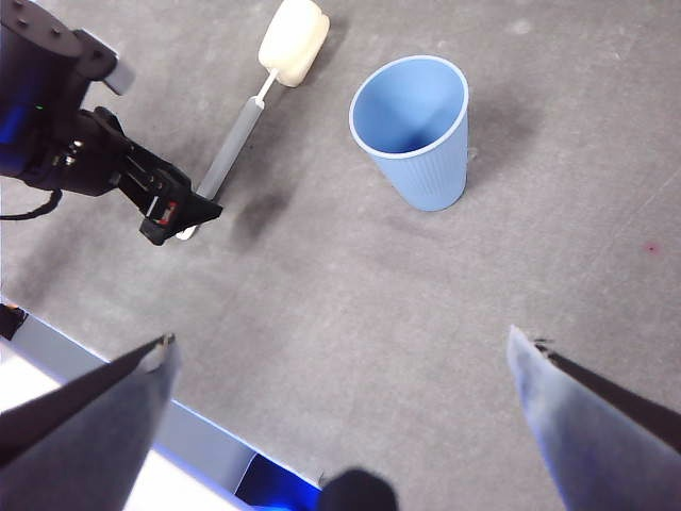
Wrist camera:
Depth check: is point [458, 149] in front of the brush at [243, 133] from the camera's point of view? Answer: Yes
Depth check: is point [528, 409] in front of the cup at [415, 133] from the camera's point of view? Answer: Yes
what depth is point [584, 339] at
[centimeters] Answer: 33.8 cm from the camera.
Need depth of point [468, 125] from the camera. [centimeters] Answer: 43.2 cm or so.
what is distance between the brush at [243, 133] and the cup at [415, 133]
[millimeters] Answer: Best guess: 199 mm.
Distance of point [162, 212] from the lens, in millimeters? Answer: The depth is 371 mm.
